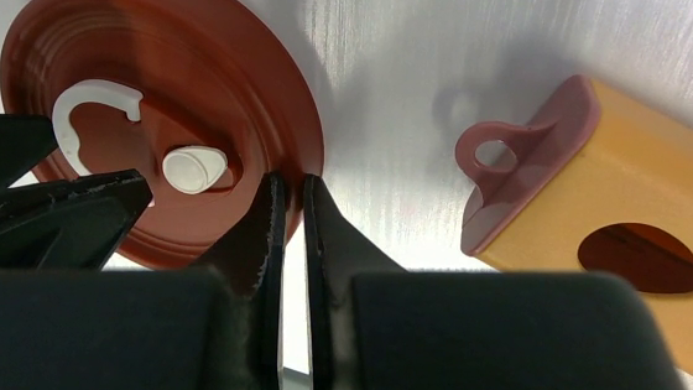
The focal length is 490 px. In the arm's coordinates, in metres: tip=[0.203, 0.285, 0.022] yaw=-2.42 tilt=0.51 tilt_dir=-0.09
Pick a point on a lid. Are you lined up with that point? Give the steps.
Lid: pixel (215, 91)
Going straight down, the gripper lands at: (311, 163)
Offset right in the image ≈ -0.023 m
Offset up in the image ≈ 0.030 m
Image right, in the arm's axes = (cos(yaw), sin(yaw)) = (cos(-2.42), sin(-2.42)) = (-0.751, -0.661)
Image up, in the arm's axes = (-sin(yaw), cos(yaw)) = (0.661, -0.751)
Move = offset right * image right + offset up * image up = -0.023 * (-0.751, -0.661) + 0.030 * (0.661, -0.751) = (0.037, -0.007) m
Goal = tip + move = (0.203, 0.285) + (0.037, -0.007) = (0.240, 0.278) m
Length of the move = sqrt(0.037^2 + (-0.007)^2) = 0.038 m
Lined up (within 0.02 m)? 0.038 >= 0.02, so no
